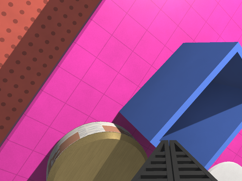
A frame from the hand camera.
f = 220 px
Where does the bin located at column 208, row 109 sit laterally compared with the fingertips?
1.7 in to the right.

Looking down the gripper's axis, how far ahead of the tips is the bin?
Roughly 2.9 in.

Which way should I jog the tool to line it up with the can, left or right?
Left.

